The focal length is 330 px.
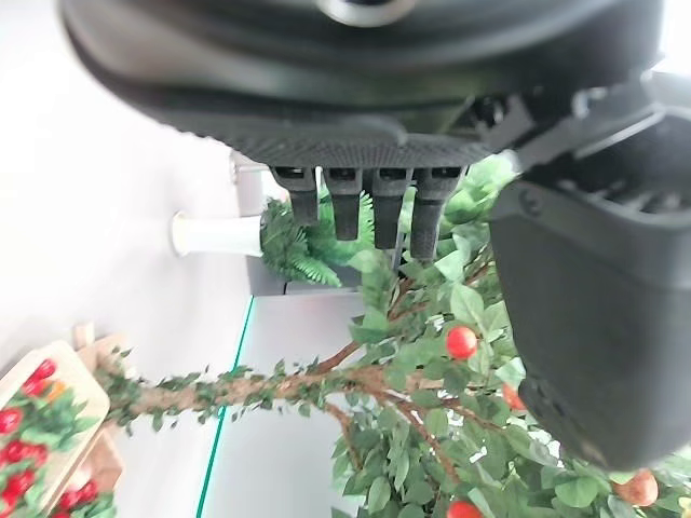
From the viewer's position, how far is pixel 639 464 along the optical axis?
95 millimetres

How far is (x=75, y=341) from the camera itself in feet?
3.157

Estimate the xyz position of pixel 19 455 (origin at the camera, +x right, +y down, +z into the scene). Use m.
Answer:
(-0.744, 0.407, 0.695)

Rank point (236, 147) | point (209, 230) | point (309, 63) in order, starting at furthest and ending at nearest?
point (209, 230) > point (236, 147) > point (309, 63)

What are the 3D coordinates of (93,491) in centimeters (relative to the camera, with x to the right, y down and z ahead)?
(-72.2, 59.9, 87.3)

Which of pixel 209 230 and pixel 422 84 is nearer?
pixel 422 84

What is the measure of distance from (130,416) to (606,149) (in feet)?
4.222

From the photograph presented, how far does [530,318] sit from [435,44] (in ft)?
0.247

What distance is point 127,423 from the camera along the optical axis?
3.345 ft

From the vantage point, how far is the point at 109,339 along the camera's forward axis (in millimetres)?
1082

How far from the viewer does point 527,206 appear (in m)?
0.076

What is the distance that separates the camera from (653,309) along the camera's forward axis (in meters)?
0.066

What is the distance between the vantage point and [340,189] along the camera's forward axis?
0.135m

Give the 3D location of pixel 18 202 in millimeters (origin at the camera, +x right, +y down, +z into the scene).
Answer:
(-818, -160, 776)

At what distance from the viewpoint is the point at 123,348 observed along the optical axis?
1.203 metres

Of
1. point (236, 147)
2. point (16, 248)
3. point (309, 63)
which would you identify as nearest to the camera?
point (309, 63)

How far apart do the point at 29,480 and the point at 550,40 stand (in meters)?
1.134

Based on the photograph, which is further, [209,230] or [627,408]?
[209,230]

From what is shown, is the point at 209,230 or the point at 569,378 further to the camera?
the point at 209,230

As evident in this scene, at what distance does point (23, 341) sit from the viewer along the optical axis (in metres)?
0.784

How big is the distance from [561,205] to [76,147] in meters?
1.321

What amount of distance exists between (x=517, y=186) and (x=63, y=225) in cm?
122.3
